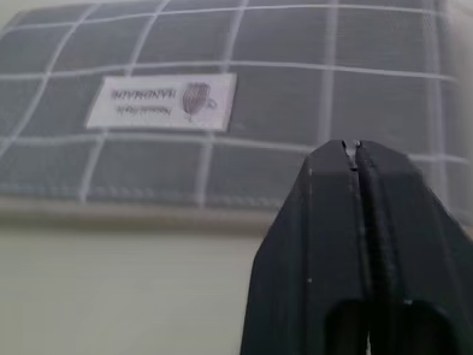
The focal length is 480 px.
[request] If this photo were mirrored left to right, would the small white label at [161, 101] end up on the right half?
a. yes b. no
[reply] a. yes
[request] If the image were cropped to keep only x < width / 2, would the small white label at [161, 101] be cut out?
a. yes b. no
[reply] b. no
